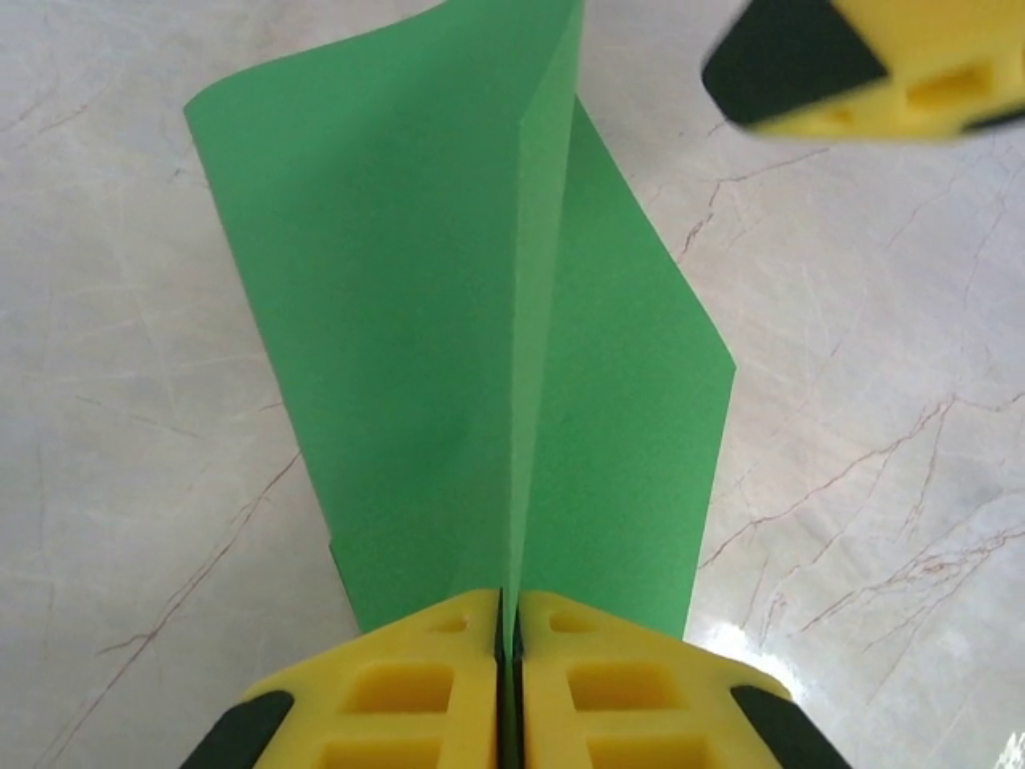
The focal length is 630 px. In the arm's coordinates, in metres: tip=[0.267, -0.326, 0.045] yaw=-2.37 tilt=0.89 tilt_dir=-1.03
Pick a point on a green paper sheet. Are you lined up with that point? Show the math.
Green paper sheet: pixel (503, 369)
Going straight down, the gripper lands at: (468, 630)
Offset right in the picture ≈ 0.006 m
Offset up in the picture ≈ 0.052 m
Picture right, in the arm's axes = (cos(yaw), sin(yaw)) = (cos(-2.37), sin(-2.37)) = (-0.717, -0.697)
Picture up, in the arm's axes = (-sin(yaw), cos(yaw)) = (0.697, -0.717)
Move = offset right × picture right + offset up × picture up = 0.006 × (-0.717, -0.697) + 0.052 × (0.697, -0.717) = (0.032, -0.041) m
New position = tip + move = (0.267, -0.326) + (0.032, -0.041) = (0.299, -0.367) m
Length of the move = √(0.032² + (-0.041)²) = 0.052 m
Lined up (within 0.02 m)? 0.052 ≥ 0.02, so no
